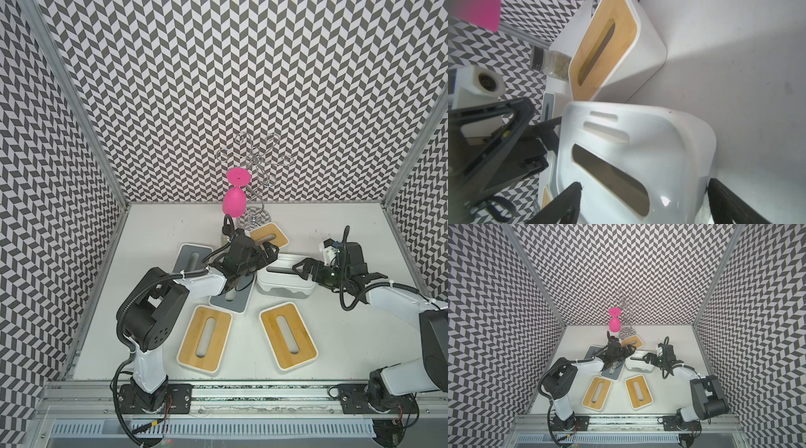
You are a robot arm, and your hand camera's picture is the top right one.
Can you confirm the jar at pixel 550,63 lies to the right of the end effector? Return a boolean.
False
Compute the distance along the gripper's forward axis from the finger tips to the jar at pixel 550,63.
20 cm
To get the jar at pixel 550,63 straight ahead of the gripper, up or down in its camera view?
Up
